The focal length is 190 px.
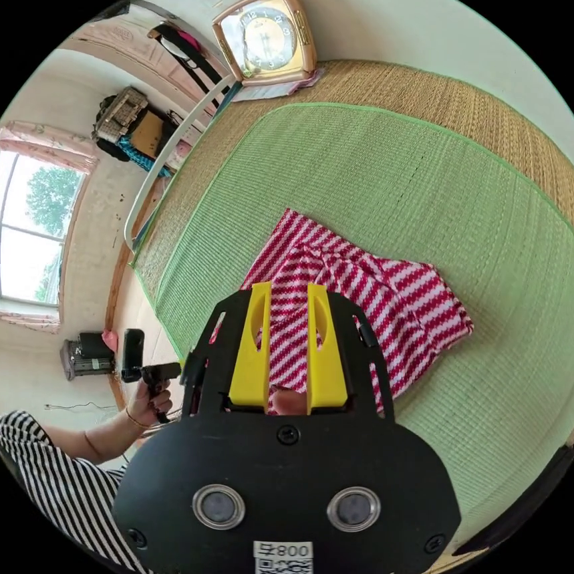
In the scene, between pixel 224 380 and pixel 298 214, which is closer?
pixel 224 380

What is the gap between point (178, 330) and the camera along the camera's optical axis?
337 mm

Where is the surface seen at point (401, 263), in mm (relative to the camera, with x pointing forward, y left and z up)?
(171, -118, 24)

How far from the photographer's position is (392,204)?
7.63 inches

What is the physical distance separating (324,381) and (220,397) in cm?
3.9

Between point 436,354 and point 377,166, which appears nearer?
point 436,354

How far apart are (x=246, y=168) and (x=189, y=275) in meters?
0.239

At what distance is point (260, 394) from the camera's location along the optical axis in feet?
0.197

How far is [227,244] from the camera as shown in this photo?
307mm

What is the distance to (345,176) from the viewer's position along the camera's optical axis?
225mm

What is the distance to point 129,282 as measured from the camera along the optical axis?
1.619m

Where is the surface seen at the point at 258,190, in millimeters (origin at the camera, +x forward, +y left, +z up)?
(293, 48, 164)

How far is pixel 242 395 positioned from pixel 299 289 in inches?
6.94

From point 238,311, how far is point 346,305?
5.7 centimetres

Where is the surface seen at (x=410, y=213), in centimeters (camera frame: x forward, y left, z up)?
(18.3, -14.5, 8.7)

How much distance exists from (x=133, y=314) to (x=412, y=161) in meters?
2.142

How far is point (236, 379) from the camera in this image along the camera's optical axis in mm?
64

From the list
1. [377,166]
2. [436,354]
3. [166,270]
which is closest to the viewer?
[436,354]

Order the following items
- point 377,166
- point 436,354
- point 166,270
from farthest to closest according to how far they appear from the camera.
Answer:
point 166,270 → point 377,166 → point 436,354

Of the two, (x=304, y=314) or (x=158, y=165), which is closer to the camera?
(x=304, y=314)

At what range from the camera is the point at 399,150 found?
0.626 ft

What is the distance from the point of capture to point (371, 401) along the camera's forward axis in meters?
0.057
